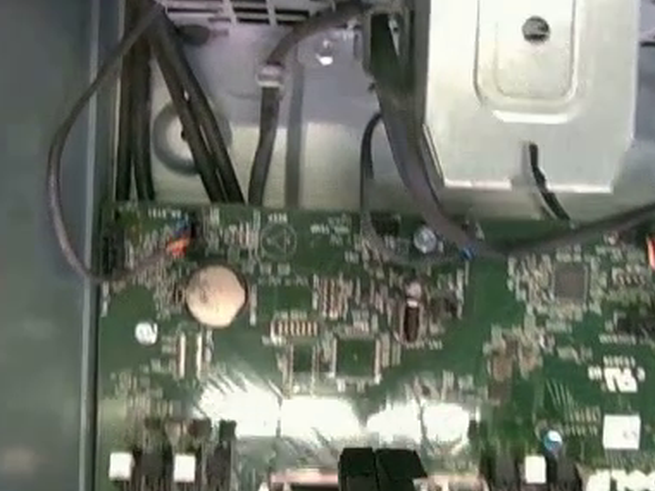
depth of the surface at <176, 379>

Approximately 9.5 inches

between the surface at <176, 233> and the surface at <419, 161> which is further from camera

The surface at <176, 233>

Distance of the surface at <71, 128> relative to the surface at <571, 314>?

Approximately 7.0 inches

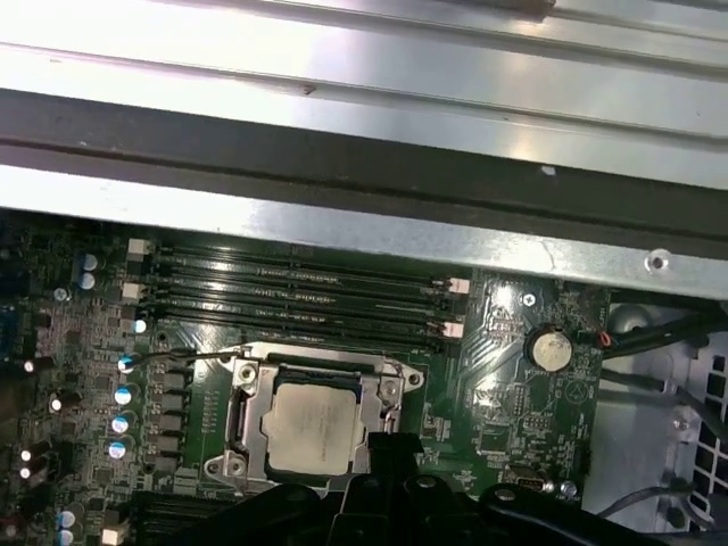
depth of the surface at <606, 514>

Approximately 9.7 inches

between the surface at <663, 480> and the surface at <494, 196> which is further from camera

The surface at <663, 480>

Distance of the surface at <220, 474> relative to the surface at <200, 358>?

Approximately 2.4 inches

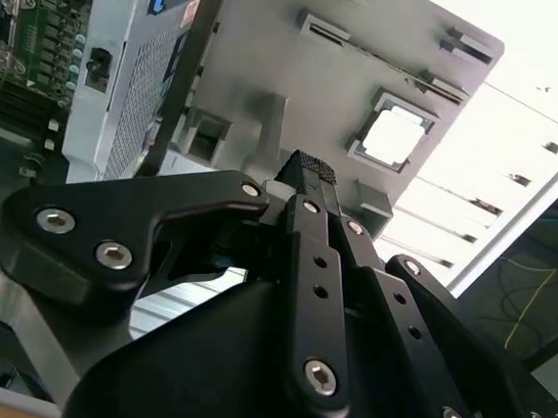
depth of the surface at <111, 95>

Approximately 7.4 inches

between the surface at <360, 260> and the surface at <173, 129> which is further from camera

The surface at <173, 129>

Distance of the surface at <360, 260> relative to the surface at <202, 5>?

Approximately 10.4 inches

